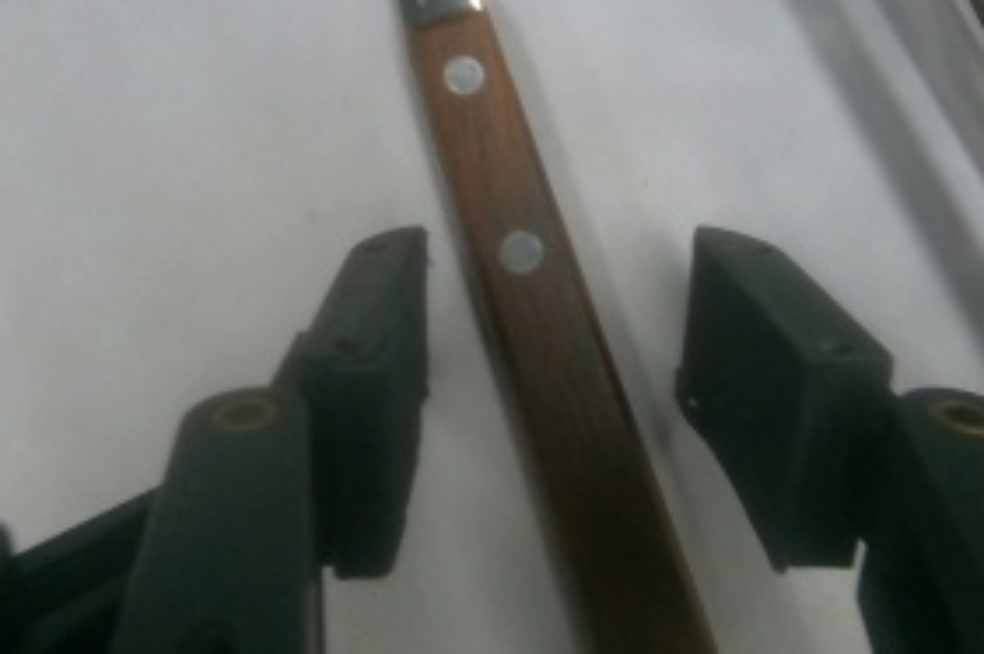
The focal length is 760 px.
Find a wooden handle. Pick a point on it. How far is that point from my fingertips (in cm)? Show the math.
Where the fingertips would meet: at (549, 279), depth ≈ 11.2 cm
Wooden handle: at (611, 522), depth ≈ 8.8 cm
Ahead = object depth - fingertip depth = 8.8 - 11.2 = -2.4 cm
Right of the fingertips ≈ 0.5 cm
Down from the fingertips ≈ 2.7 cm
Distance = √(ahead² + right² + down²) = √((-2.4)² + 0.5² + 2.7²) = 3.6 cm
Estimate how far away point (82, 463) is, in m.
0.112
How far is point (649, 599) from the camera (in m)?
0.085
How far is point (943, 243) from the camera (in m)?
0.112
